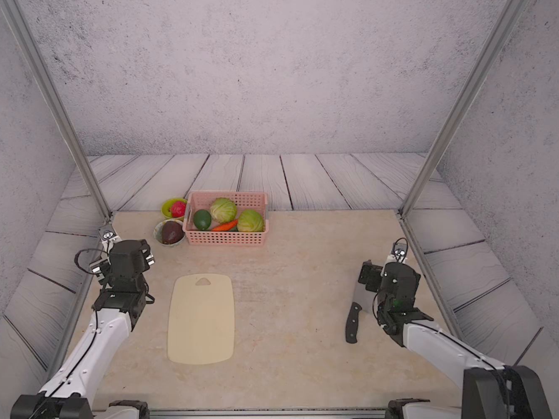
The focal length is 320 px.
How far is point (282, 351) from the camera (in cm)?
88.4
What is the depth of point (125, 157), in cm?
108.7
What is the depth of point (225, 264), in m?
1.081
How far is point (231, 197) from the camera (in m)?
1.207
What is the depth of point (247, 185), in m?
1.176
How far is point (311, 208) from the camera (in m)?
1.271
